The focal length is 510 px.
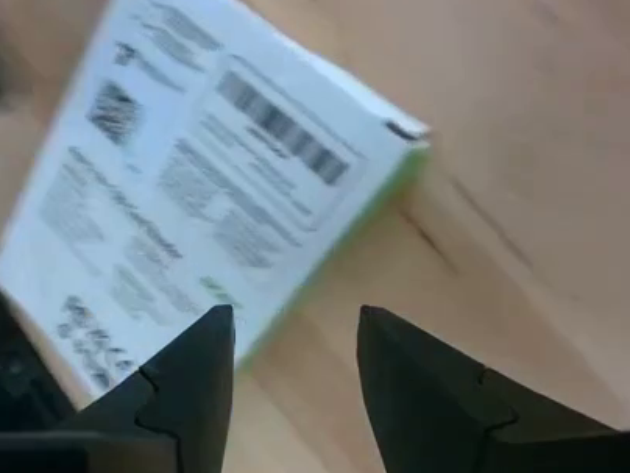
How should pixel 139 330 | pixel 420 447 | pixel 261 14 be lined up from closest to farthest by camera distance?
pixel 420 447, pixel 261 14, pixel 139 330

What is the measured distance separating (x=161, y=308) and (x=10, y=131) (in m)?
0.089

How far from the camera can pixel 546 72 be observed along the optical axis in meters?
0.099

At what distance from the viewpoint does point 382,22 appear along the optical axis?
110 millimetres

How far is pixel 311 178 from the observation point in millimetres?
115

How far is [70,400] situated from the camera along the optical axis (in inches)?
6.63

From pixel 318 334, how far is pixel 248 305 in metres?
0.019

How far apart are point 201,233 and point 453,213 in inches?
2.35

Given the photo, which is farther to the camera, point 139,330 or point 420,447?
point 139,330

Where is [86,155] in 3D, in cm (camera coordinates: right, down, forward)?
(-6.4, -2.3, 13.6)

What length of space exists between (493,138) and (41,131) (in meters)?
0.137

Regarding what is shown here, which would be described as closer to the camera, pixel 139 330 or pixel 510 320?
pixel 510 320

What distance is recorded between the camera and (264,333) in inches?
4.99

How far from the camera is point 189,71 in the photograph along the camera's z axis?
0.121 m

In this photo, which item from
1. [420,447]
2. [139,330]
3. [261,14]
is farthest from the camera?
[139,330]

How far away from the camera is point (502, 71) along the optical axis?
102 mm

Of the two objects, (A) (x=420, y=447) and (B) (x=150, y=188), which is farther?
(B) (x=150, y=188)

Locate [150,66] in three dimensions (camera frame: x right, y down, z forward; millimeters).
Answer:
(-42, -43, 125)

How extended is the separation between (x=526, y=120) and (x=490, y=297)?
0.035 meters

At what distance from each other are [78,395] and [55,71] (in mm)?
108

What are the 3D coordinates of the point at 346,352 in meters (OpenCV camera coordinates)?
(0.007, 0.028, 0.123)

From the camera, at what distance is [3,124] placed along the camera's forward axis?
16.6 centimetres

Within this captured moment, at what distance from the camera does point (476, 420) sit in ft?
0.209
